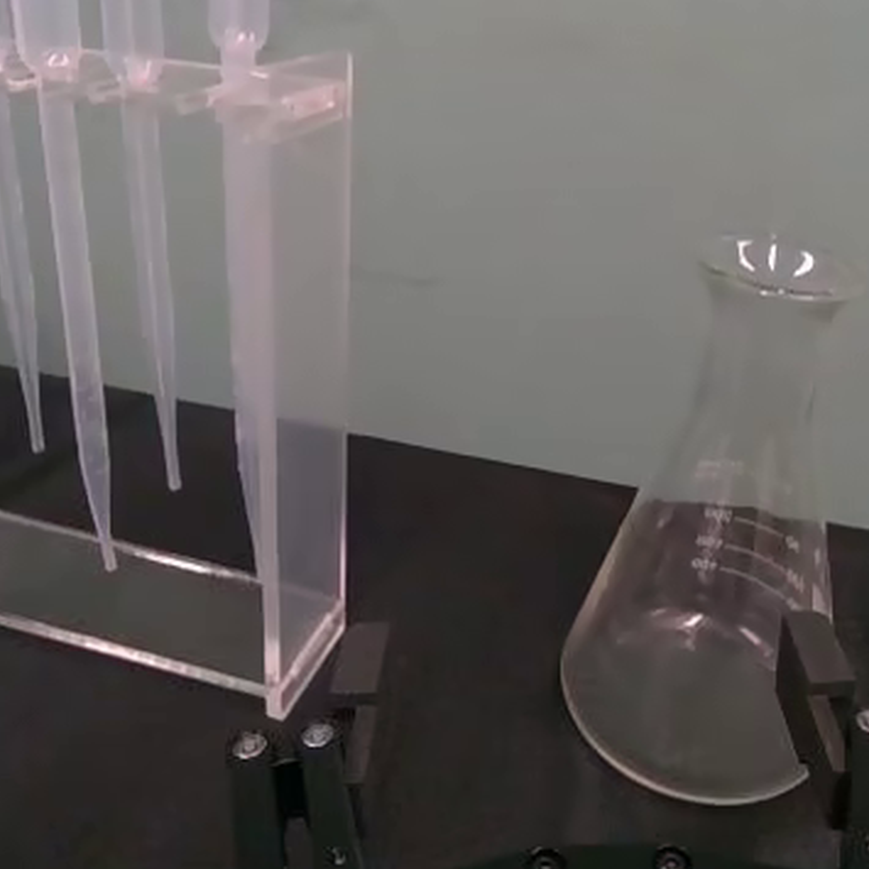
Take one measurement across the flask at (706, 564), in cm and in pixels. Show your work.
Physical span ≈ 15.7 cm
Opposite edges: (671, 797), (757, 236)
Span in pixels = √((757 − 671)² + (797 − 236)²) = 568 px
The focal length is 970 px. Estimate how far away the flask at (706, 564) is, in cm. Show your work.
Depth = focal length × physical span ÷ span in pixels = 970 × 15.7 ÷ 568 = 26.8 cm
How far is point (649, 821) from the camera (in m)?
0.262
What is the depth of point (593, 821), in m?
0.261
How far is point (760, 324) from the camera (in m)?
0.234
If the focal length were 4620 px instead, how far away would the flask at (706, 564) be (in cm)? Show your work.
Depth = focal length × physical span ÷ span in pixels = 4620 × 15.7 ÷ 568 = 127.7 cm
